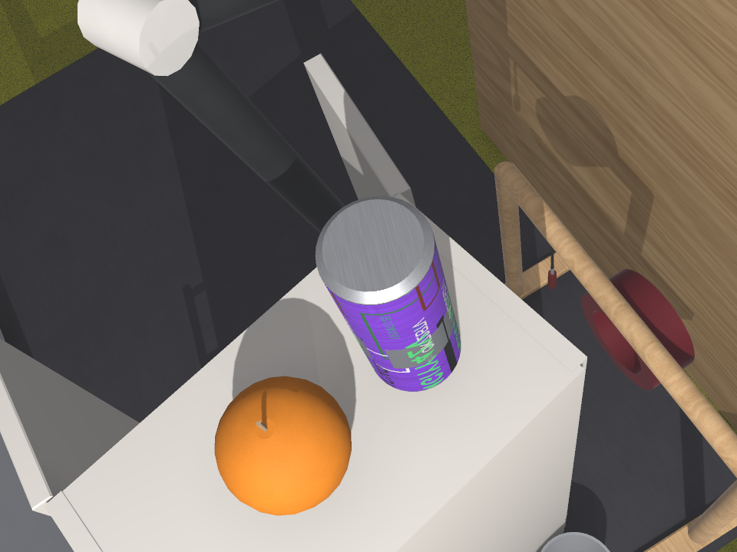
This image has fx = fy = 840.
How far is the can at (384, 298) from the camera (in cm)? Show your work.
True size ≈ 5.0 cm
Endpoints: (346, 321), (441, 266)
Size in pixels = √((441 - 346)² + (321 - 266)²) = 110 px
Distance from the camera = focal length · true size / size in pixels = 840 · 5.0 / 110 = 38.2 cm
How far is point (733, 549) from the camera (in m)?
1.801
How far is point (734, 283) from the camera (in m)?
1.504
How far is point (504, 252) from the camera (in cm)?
102.2
